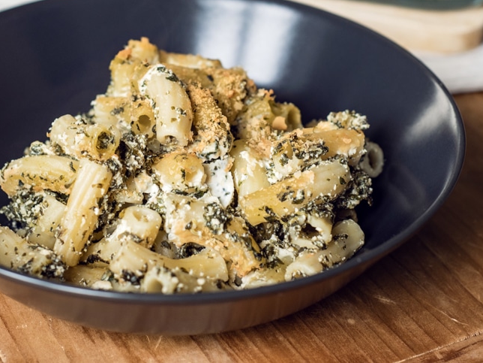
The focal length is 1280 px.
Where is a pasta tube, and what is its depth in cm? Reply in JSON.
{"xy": [295, 192], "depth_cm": 43.6}
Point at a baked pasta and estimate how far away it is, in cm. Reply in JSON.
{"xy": [184, 186], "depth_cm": 44.4}
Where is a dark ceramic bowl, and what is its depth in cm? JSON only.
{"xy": [66, 76], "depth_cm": 52.8}
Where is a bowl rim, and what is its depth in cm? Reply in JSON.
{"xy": [164, 298], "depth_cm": 39.0}
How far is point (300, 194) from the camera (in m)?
0.44
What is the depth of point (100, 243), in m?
0.44
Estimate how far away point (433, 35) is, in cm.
61.8
